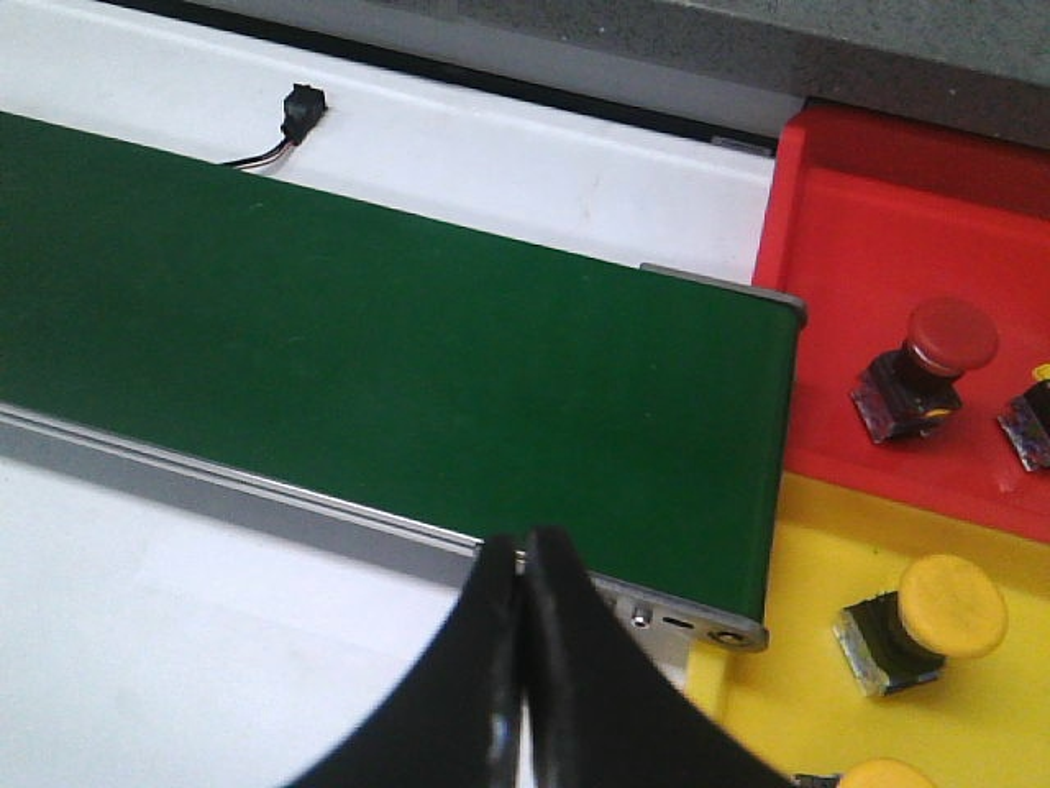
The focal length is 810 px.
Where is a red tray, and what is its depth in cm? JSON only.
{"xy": [891, 214], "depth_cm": 49.0}
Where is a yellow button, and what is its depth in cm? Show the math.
Location: (954, 608)
Opposite edges: (899, 606), (1004, 606)
Size in the image = 1004 - 899 = 105 px
Physical size ≈ 3.7 cm
Depth = focal length * physical size / size in the image = 810 * 3.7 / 105 = 28.5 cm
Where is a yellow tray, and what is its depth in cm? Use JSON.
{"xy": [972, 729], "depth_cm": 33.8}
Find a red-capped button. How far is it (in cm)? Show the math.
Location: (954, 337)
Opposite edges: (908, 336), (998, 336)
Size in the image = 998 - 908 = 90 px
Physical size ≈ 3.7 cm
Depth = focal length * physical size / size in the image = 810 * 3.7 / 90 = 33.3 cm
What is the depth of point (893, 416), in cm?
38.6
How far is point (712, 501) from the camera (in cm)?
31.8
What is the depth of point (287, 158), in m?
0.51
